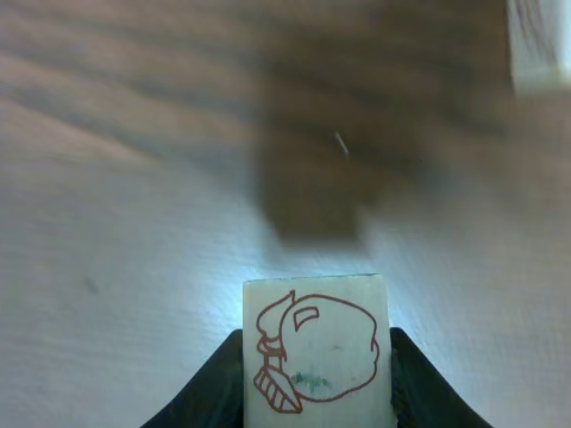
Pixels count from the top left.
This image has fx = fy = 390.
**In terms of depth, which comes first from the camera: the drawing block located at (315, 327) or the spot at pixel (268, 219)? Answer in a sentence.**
Of the spot at pixel (268, 219) and the drawing block located at (315, 327), the one nearer the lens is the drawing block located at (315, 327).

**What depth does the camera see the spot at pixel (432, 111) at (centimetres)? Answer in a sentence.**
Looking through the camera, the spot at pixel (432, 111) is about 12.1 centimetres away.

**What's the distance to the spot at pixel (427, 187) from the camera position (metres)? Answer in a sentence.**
Seen from the camera, the spot at pixel (427, 187) lies at a depth of 0.126 metres.

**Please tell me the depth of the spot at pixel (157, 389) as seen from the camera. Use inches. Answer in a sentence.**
In camera coordinates, the spot at pixel (157, 389) has a depth of 6.0 inches.

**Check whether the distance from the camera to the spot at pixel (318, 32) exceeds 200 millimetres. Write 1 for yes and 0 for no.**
0

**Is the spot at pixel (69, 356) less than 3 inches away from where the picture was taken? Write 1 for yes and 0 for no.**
0

